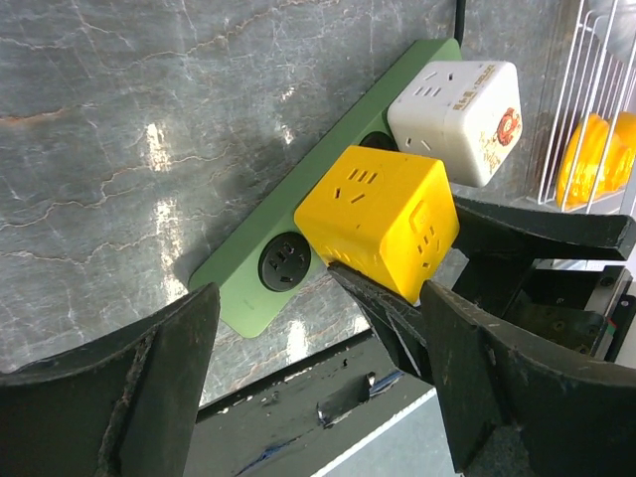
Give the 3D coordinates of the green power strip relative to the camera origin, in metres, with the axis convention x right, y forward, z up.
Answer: (-0.041, 0.222, -0.037)
